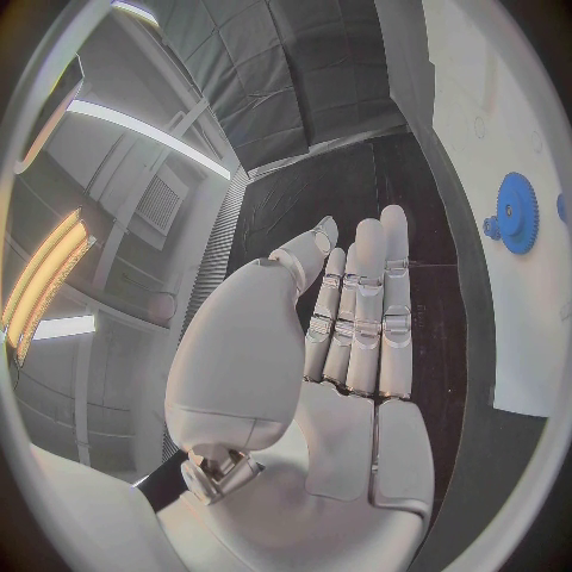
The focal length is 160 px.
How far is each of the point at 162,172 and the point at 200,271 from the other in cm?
127.4

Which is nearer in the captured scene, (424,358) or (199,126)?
(424,358)

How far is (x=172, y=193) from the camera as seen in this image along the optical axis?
1.71 m

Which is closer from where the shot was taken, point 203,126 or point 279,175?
point 279,175

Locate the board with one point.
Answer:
[501, 107]

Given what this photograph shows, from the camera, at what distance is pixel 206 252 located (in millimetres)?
1650

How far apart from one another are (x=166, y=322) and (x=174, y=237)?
881mm

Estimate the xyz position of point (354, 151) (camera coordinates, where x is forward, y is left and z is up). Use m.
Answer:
(0.977, -0.475, 0.789)

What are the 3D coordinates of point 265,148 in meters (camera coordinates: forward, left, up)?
(1.140, 0.197, 0.907)

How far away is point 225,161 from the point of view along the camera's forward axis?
212.3 centimetres

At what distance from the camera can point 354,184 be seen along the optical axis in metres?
0.91

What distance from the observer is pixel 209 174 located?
2.12m

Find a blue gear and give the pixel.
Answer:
(515, 213)

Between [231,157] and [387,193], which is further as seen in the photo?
[231,157]

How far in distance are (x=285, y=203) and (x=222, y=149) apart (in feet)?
6.12

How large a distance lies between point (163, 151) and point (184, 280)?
1.16 m

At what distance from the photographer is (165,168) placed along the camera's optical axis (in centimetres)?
156.7

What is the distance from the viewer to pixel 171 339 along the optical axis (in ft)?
4.86

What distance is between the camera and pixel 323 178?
1.05 m
